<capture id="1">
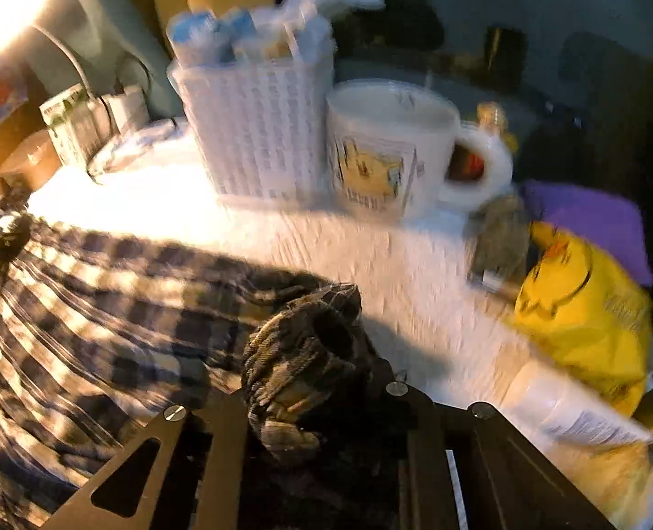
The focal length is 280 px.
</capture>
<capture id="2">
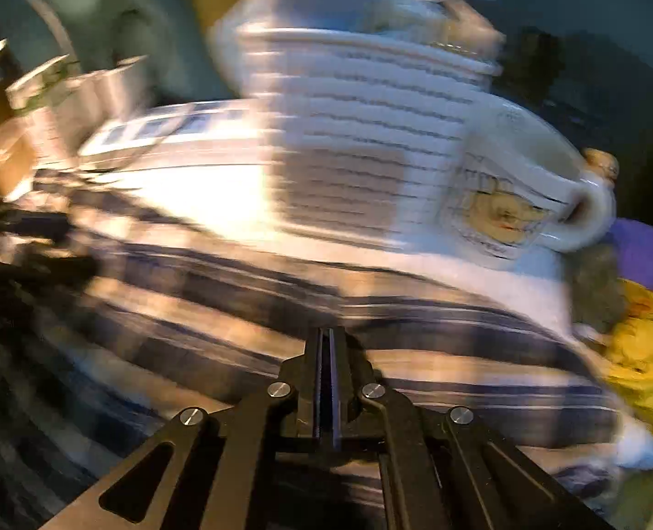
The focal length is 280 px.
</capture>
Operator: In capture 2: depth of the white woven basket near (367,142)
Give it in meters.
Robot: 0.113m
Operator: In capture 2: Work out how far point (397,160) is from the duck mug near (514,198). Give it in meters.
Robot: 0.067m
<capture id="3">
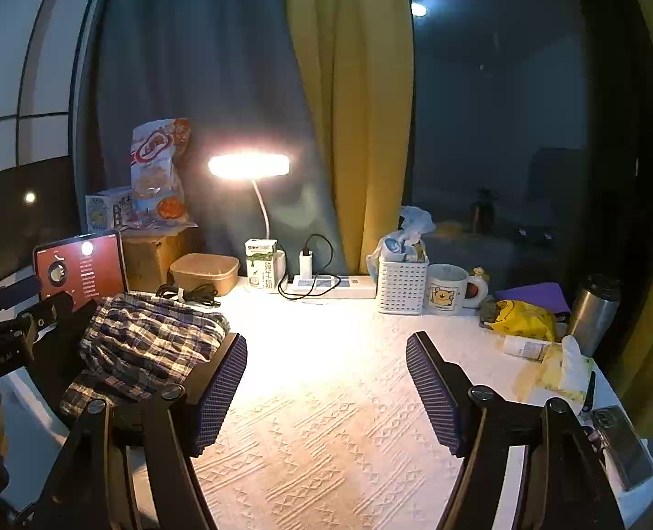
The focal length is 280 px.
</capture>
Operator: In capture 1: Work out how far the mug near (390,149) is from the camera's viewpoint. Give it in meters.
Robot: 0.159m
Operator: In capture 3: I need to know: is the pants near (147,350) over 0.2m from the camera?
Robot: yes
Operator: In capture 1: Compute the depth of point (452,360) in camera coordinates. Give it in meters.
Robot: 0.142m
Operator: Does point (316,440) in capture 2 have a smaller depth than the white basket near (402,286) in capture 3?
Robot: yes
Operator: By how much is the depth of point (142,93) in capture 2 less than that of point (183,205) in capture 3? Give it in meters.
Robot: 0.446m
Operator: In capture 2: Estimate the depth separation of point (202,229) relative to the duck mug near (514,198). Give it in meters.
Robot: 0.036m
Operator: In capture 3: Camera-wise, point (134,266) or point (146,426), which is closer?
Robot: point (146,426)
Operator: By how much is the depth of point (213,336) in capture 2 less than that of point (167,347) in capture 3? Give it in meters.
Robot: 0.247m
